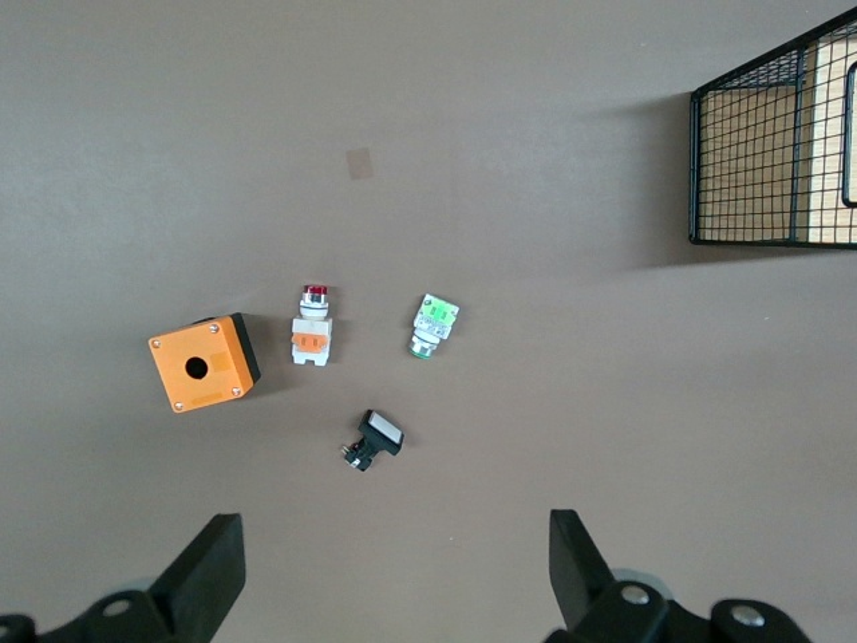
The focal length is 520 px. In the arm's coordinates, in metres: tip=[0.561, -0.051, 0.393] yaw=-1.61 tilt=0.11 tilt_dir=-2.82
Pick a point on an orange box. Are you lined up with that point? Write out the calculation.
Orange box: pixel (206, 365)
Going straight down, the gripper lands at: (408, 315)
Offset right in the picture ~ -0.198 m
Offset up in the picture ~ -0.036 m
Picture right, in the arm's axes = (cos(yaw), sin(yaw)) = (cos(-1.61), sin(-1.61)) = (-0.039, -0.999)
Picture up, in the arm's axes = (-sin(yaw), cos(yaw)) = (0.999, -0.039)
Move = offset right * picture right + offset up * picture up = -0.198 * (-0.039, -0.999) + (-0.036) * (0.999, -0.039) = (-0.028, 0.199) m
Target = tip + move = (0.561, -0.051) + (-0.028, 0.199) = (0.533, 0.148) m
Distance to move = sqrt((-0.028)**2 + 0.199**2) = 0.201 m
Lined up (within 0.02 m)? 0.201 >= 0.02, so no
